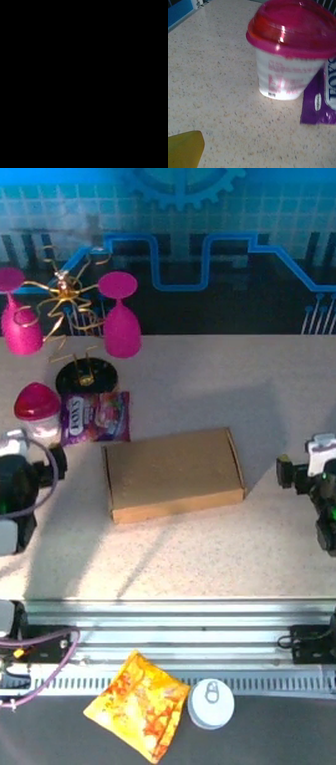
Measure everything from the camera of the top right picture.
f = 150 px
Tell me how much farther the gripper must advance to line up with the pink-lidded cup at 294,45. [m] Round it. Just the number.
0.06

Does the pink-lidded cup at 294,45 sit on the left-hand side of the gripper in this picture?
no

